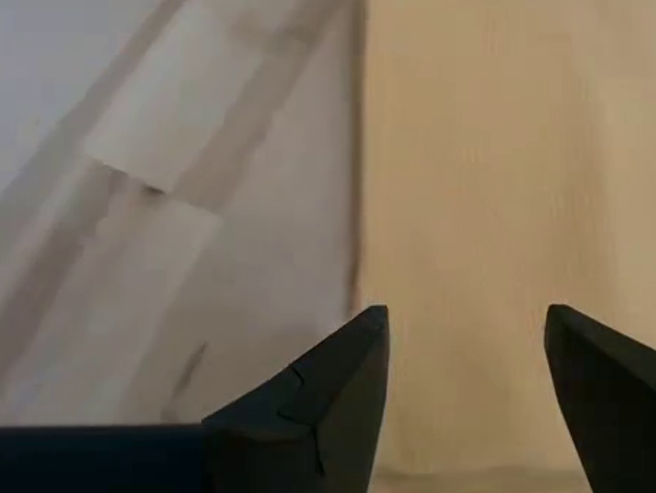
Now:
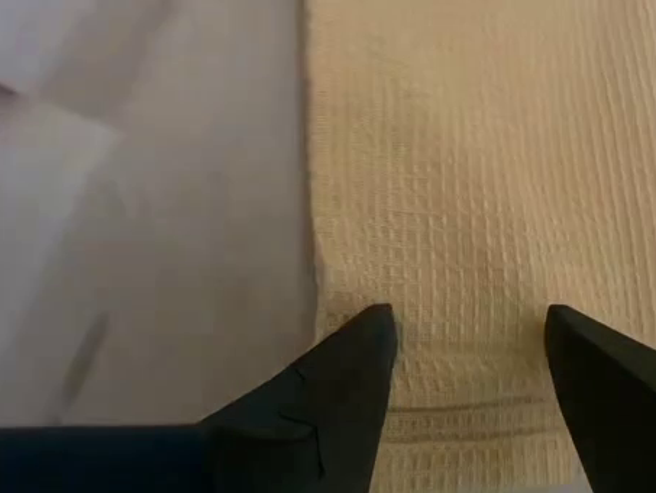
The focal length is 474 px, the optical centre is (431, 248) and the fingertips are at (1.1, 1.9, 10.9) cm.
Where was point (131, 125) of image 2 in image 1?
[232, 213]
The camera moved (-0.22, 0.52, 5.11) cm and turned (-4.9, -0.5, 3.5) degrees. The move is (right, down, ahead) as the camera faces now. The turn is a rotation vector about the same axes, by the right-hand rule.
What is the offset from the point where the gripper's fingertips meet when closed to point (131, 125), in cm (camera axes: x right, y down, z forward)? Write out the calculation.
In image 1: (232, 213)
Lens distortion: small
Corrected for the turn = (232, 213) rotated by (4.9, 0.5, -3.5) degrees = (232, 184)
Shift in x = 232 - 131 = 101 px
Pixels from centre = 232 - 431 = -199 px
Depth = (focal length * move right - pixels from centre * move ahead) / shift = (474 * (-0.22) - (-199) * 5.11) / 101 = (-104.28 - (-1016.89)) / 101 = 912.61 / 101 = 9.0 cm
Right of the camera = (x - centre x) * depth / focal length = (131 - 431) * 9.0 / 474 = -5.7 cm
Down from the camera = (y - centre y) * depth / focal length = (125 - 248) * 9.0 / 474 = -2.3 cm
Offset = (right, down, depth) - fingertips = (-5.7, -2.3, 9.0) - (1.1, 1.9, 10.9) = (-6.8, -4.2, -1.9) cm
Is that point where the fingertips would close? no
